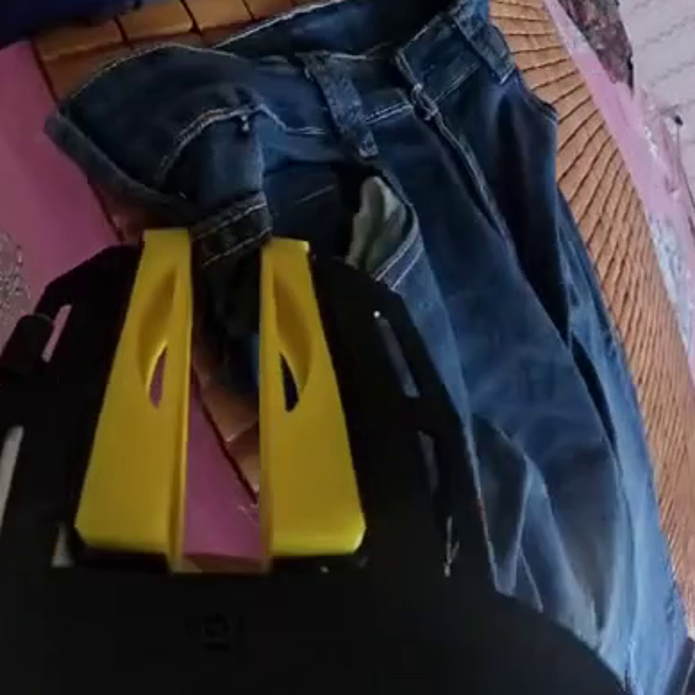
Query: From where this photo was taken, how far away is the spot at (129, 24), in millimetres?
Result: 202 mm
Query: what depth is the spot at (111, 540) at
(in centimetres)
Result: 6.2 cm
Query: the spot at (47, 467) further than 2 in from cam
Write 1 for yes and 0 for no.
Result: 1
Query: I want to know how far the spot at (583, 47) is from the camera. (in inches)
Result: 39.0 in
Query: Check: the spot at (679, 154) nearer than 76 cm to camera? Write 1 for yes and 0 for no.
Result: 0
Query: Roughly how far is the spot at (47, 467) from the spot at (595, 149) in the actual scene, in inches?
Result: 36.2 in
